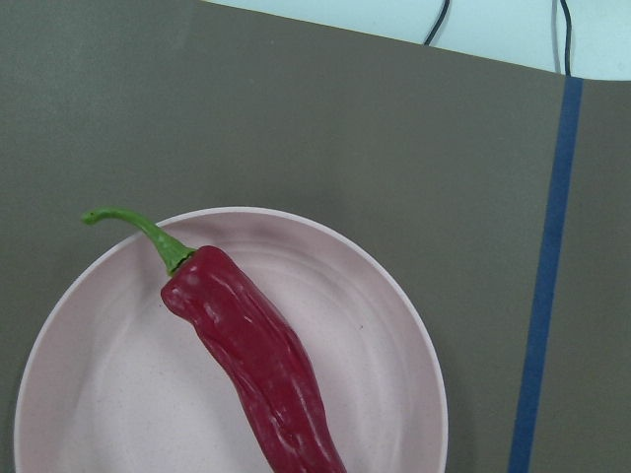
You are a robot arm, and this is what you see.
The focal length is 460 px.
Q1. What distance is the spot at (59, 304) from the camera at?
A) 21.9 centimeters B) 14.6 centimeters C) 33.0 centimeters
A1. A

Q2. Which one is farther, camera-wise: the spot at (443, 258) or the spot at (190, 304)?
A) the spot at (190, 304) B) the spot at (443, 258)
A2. B

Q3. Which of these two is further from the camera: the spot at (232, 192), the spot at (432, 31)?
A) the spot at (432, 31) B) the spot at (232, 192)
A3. A

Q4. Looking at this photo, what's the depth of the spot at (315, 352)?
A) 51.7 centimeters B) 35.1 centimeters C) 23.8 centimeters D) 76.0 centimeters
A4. C

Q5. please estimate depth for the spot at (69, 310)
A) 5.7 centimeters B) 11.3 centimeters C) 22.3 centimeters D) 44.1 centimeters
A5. C

